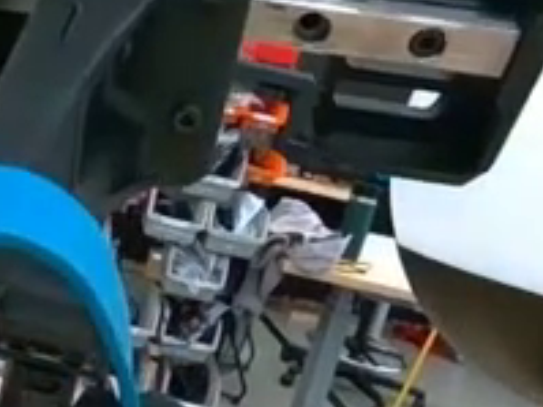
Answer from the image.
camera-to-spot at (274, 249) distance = 2.35m
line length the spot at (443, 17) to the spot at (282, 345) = 3.43m
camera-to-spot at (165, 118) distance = 0.16m
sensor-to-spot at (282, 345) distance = 3.55m
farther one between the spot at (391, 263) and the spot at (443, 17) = the spot at (391, 263)
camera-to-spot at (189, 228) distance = 2.25m
